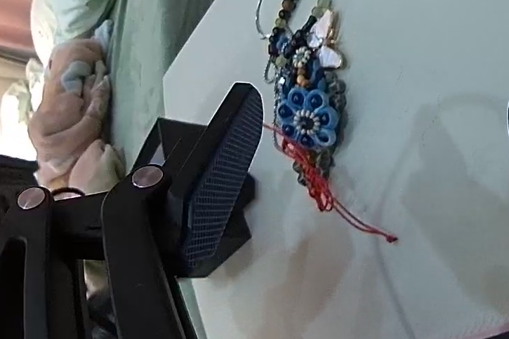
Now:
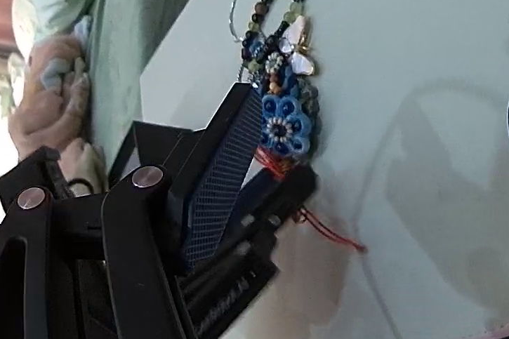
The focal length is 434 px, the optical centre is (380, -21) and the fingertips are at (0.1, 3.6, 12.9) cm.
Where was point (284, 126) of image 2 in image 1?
[311, 119]
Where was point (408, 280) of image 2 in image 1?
[427, 272]
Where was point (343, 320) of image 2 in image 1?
[358, 315]
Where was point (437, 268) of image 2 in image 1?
[455, 259]
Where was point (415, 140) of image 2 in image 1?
[440, 130]
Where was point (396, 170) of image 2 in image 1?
[420, 162]
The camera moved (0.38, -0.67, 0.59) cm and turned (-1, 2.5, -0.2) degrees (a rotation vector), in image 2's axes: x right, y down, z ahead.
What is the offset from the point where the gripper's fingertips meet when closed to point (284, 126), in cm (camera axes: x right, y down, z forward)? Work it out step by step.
Same point in image 1: (311, 119)
Lens distortion: too large to triangulate
Depth: about 24.0 cm
Right of the camera: about -5.7 cm
Down from the camera: about 8.6 cm
Offset = (right, down, depth) - fingertips = (-5.7, 8.6, 24.0) - (0.1, 3.6, 12.9) = (-5.8, 5.0, 11.1) cm
Would the fingertips close on that exact spot? no
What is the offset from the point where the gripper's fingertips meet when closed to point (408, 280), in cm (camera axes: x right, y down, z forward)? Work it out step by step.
Same point in image 1: (427, 272)
Lens distortion: too large to triangulate
Depth: about 17.1 cm
Right of the camera: about 1.4 cm
Down from the camera: about 14.4 cm
Offset = (right, down, depth) - fingertips = (1.4, 14.4, 17.1) - (0.1, 3.6, 12.9) = (1.3, 10.8, 4.2) cm
Would the fingertips close on that exact spot? no
